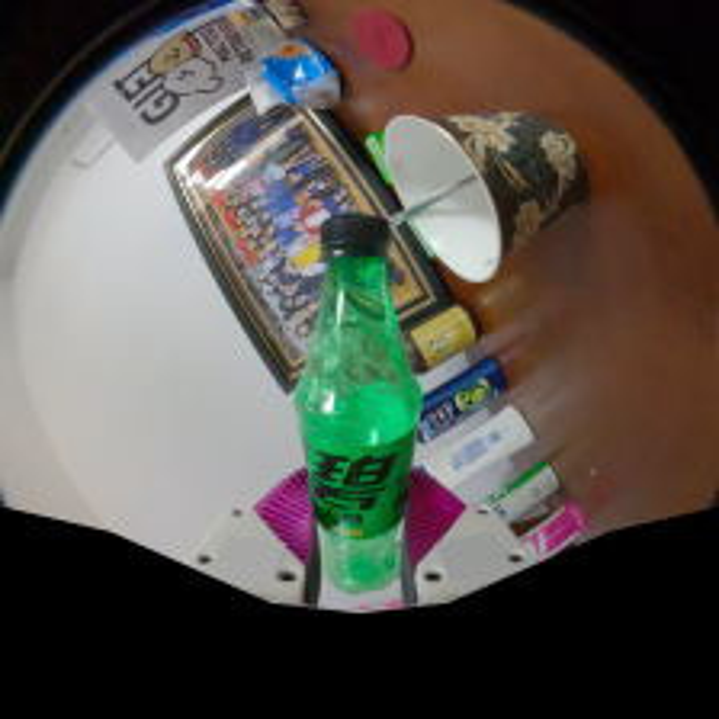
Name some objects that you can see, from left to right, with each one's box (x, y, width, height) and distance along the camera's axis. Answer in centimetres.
1. framed group photo: [167, 96, 282, 296], 42.9 cm
2. floral paper cup: [385, 112, 202, 170], 8.1 cm
3. blue cylindrical container: [417, 356, 90, 87], 40.7 cm
4. white cylindrical container: [424, 404, 109, 87], 40.0 cm
5. green and white tube: [485, 462, 74, 61], 34.4 cm

